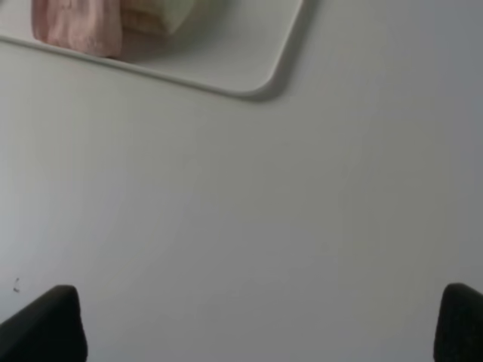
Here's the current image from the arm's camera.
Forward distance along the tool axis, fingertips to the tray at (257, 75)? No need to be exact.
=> 36 cm in the pointing direction.
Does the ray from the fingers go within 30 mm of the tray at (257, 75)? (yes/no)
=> yes
